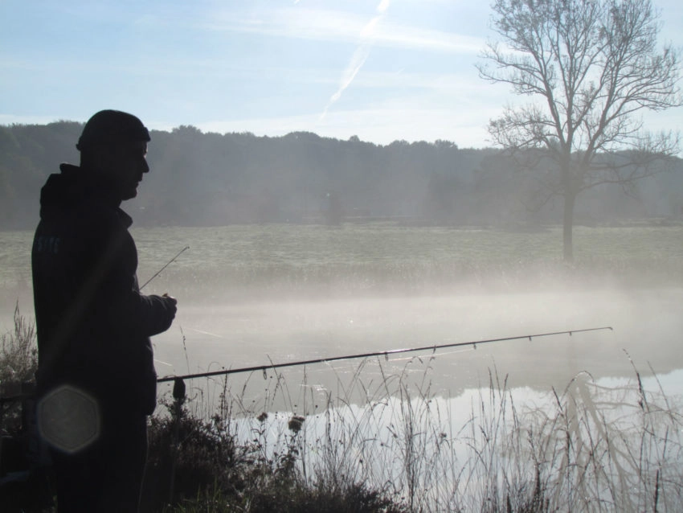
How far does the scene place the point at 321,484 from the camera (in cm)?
423

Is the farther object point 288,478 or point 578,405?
point 578,405

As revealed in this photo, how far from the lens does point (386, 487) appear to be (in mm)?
4430

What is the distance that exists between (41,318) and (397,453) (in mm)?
3212

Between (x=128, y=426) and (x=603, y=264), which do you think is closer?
(x=128, y=426)

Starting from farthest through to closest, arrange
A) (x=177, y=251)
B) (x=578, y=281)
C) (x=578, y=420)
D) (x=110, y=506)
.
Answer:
(x=177, y=251) > (x=578, y=281) > (x=578, y=420) > (x=110, y=506)

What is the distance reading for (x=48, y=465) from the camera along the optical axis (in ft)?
13.6

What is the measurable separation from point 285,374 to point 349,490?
4.37 meters

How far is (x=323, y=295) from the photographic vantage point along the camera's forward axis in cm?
1666

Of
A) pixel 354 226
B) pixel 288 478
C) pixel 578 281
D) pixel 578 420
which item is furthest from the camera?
pixel 354 226

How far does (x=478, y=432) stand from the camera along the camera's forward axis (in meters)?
5.96

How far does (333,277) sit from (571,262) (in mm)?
7700

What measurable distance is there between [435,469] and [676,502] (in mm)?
1617

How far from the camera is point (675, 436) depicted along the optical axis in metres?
5.79

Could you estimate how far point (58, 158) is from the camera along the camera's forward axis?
93.2 ft

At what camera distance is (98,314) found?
8.77 ft

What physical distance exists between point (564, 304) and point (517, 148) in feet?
22.7

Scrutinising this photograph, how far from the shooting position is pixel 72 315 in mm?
2668

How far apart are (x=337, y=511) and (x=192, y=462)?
121cm

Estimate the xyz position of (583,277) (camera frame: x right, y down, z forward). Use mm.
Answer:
(6639, 584, 18469)

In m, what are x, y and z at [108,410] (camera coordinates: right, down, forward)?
(-0.93, 0.61, 2.68)

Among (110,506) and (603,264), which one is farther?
(603,264)

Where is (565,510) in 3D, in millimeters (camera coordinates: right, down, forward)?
(1453, 1651, 4375)
